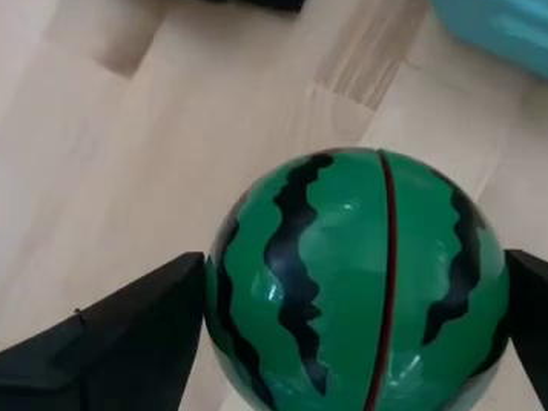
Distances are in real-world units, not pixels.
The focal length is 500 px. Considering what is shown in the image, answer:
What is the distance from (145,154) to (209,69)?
42mm

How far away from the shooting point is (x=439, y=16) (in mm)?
165

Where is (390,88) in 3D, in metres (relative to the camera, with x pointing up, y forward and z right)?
(0.044, 0.181, 0.044)

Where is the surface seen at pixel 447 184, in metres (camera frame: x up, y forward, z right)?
(0.004, 0.093, 0.033)

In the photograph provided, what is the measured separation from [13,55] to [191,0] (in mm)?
83

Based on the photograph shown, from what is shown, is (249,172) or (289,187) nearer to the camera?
(289,187)

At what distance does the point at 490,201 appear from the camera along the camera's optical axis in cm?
17.3

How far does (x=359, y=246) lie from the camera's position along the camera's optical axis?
3.18 inches

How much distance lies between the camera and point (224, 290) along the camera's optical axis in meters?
0.09

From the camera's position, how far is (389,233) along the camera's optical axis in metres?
0.08

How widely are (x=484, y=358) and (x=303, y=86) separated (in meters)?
0.13

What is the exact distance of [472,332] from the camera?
0.267 feet

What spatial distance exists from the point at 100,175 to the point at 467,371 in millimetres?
165

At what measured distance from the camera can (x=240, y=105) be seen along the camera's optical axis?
0.19m

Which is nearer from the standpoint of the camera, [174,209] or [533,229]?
[533,229]

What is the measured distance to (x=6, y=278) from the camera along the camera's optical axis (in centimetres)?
21.2

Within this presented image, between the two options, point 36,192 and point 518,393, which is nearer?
point 518,393

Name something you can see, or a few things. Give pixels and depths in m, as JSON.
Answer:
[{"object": "striped watermelon ball", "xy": [356, 290], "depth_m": 0.080}]
